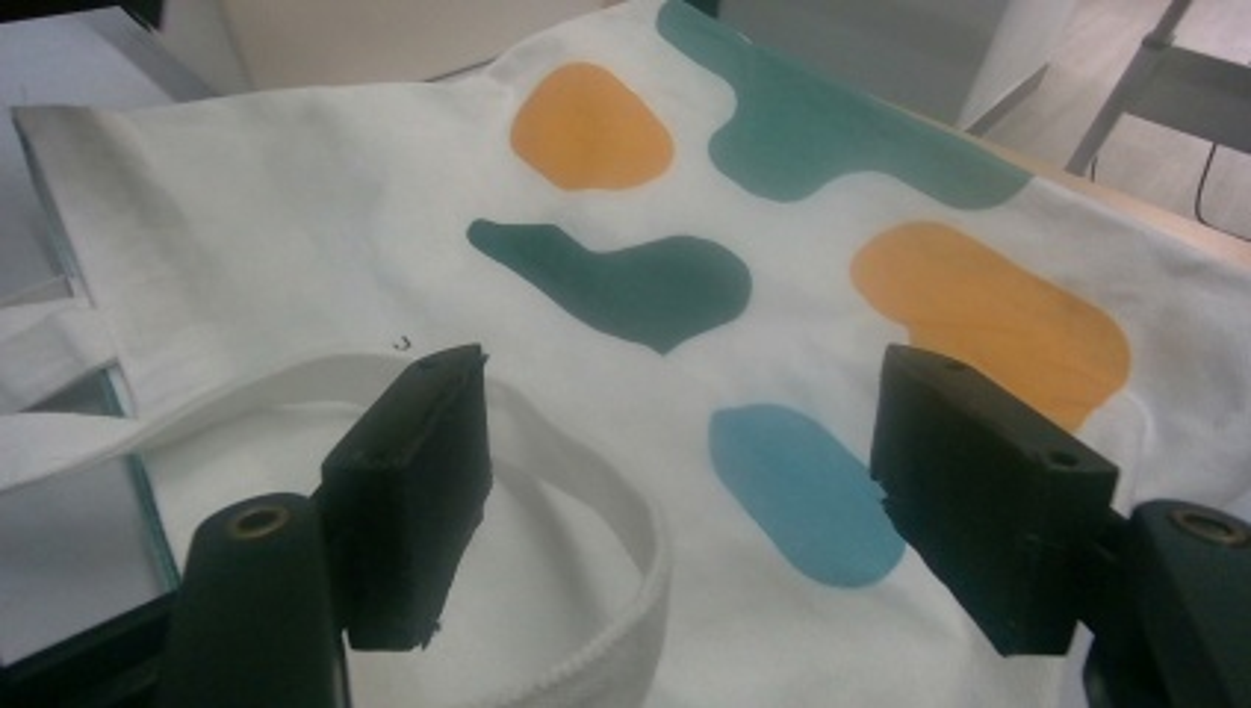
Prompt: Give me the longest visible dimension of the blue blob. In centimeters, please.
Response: Roughly 6.9 centimetres.

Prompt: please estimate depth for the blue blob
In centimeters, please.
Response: Roughly 20.0 centimetres.

